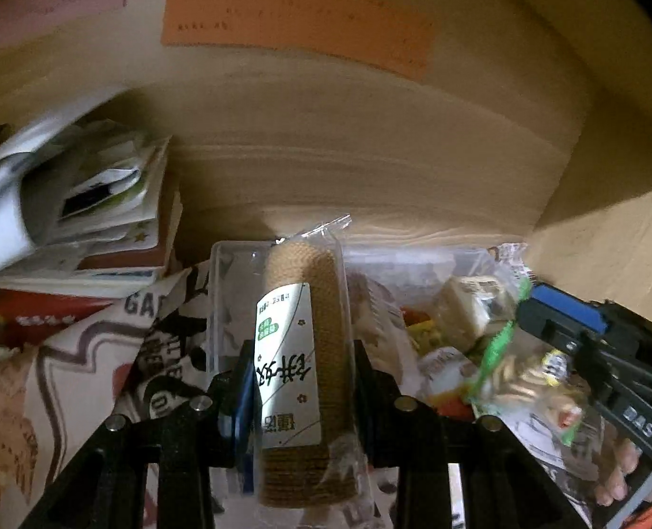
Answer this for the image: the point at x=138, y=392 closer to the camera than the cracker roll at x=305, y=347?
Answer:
No
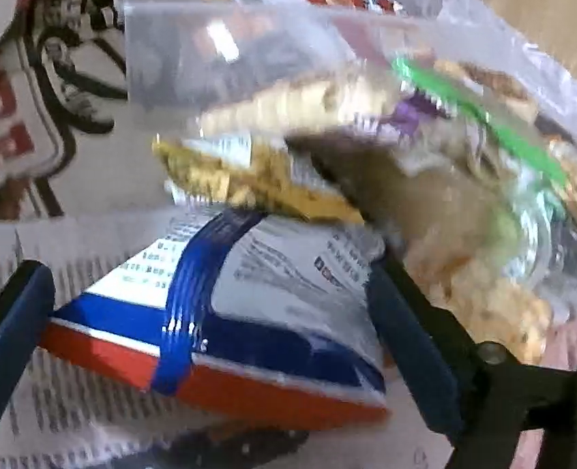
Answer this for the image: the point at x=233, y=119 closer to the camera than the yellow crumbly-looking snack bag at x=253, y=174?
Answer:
No
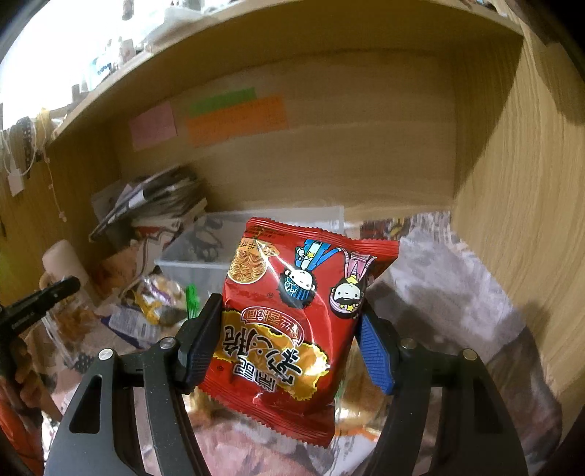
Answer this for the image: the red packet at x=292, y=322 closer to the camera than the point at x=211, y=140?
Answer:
Yes
